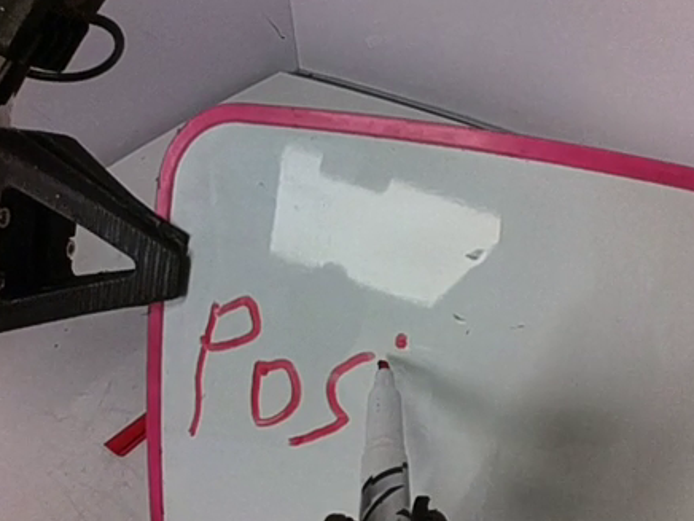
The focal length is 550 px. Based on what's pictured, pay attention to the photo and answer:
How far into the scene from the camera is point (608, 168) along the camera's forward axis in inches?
4.73

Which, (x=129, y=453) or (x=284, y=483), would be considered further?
(x=129, y=453)

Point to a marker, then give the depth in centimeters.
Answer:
(382,459), 10.5 centimeters

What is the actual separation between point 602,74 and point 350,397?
0.533 metres

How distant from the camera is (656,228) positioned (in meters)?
0.117

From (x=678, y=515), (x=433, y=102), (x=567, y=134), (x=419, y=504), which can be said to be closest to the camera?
(x=419, y=504)

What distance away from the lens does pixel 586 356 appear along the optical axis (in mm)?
127

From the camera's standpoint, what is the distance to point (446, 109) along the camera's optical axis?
729 mm

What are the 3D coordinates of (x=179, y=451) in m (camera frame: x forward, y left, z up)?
(0.177, 0.059, -0.066)

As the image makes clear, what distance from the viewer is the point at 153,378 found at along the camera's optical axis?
0.581 ft

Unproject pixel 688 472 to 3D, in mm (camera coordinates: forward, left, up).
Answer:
(118, -89, -56)

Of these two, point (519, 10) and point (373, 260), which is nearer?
point (373, 260)

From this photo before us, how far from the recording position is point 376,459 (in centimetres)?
10.6

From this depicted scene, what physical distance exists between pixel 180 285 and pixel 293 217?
0.045 metres

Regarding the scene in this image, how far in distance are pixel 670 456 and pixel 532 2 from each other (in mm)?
559

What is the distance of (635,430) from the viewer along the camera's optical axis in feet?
0.403

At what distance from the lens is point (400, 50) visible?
2.383 feet

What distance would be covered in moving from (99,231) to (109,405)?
0.285 m
